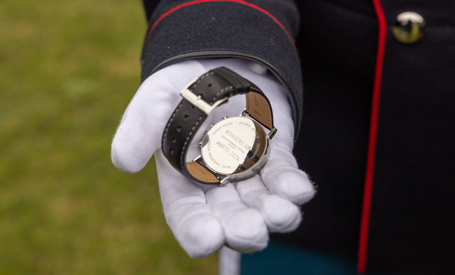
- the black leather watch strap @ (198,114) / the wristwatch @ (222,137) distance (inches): 2
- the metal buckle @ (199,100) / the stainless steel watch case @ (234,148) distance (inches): 3
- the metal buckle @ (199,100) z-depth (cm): 34
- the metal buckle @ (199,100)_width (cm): 2
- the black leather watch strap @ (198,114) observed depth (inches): 14
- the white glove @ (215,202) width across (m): 0.11
